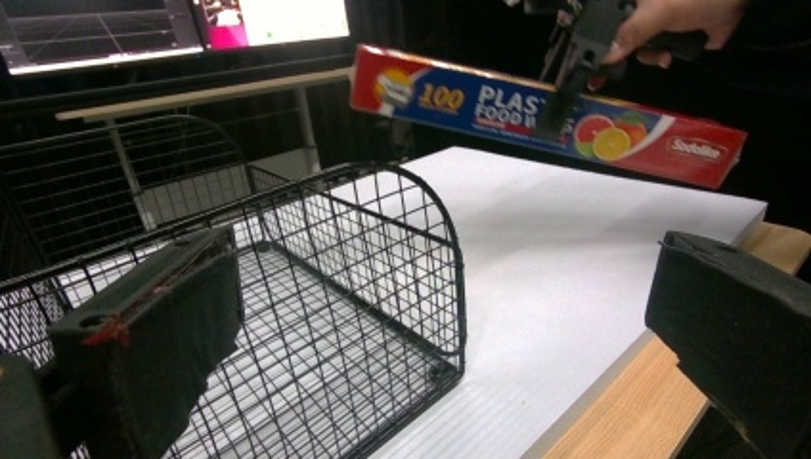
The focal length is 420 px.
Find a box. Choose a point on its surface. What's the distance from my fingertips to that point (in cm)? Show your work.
Where the fingertips would meet: at (441, 257), depth ≈ 11.4 cm
Box: at (479, 100), depth ≈ 36.1 cm
Ahead = object depth - fingertip depth = 36.1 - 11.4 = 24.7 cm
Right of the fingertips ≈ 5.4 cm
Down from the fingertips ≈ -12.0 cm
Straight-line distance = sqrt(ahead^2 + right^2 + down^2) = sqrt(24.7^2 + 5.4^2 + (-12.0)^2) = 28.0 cm
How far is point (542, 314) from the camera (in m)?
0.337
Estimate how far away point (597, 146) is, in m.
0.366
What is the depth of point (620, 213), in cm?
49.5
